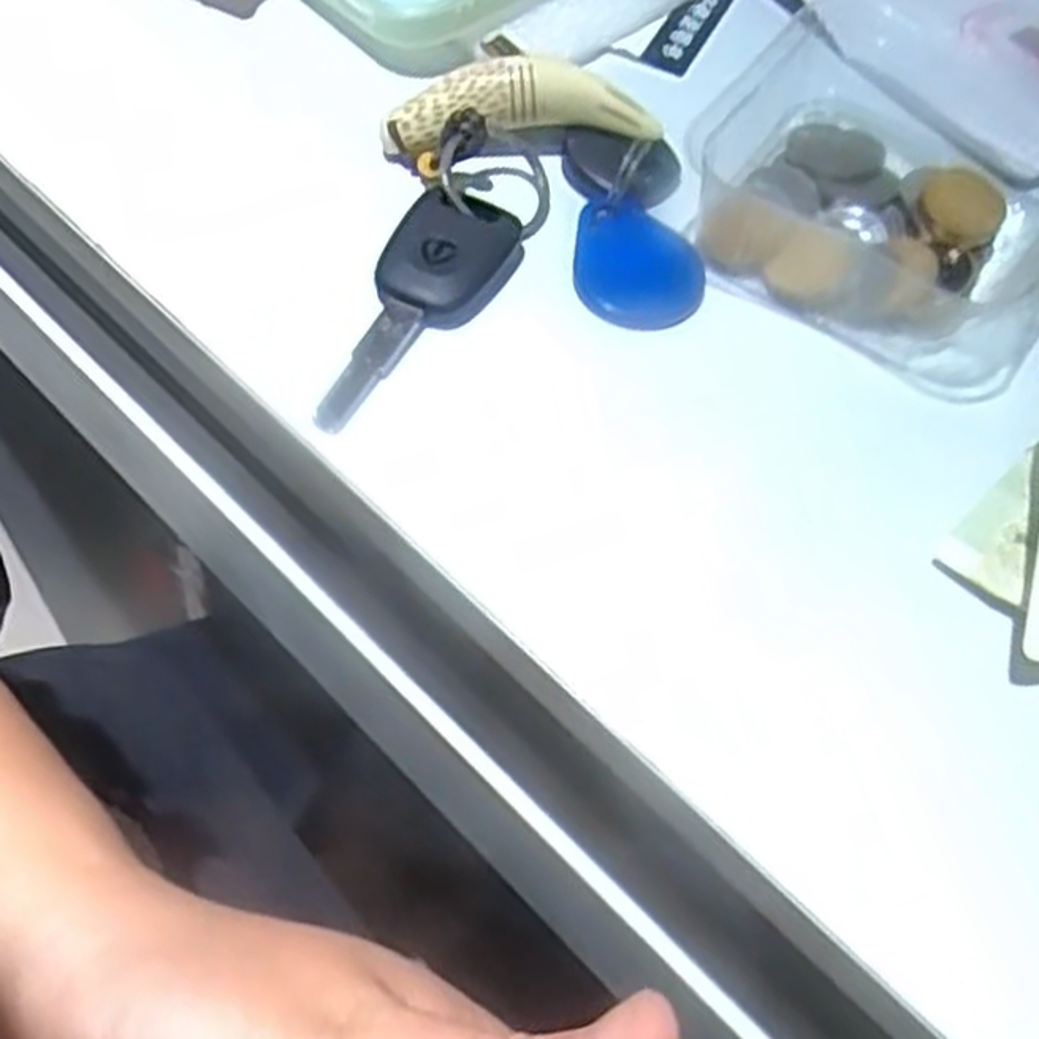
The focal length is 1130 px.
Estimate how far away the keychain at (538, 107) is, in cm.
28.5
